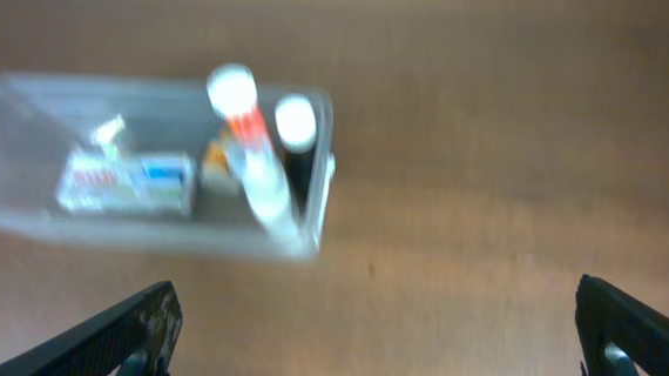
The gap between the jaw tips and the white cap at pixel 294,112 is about 22.4cm.
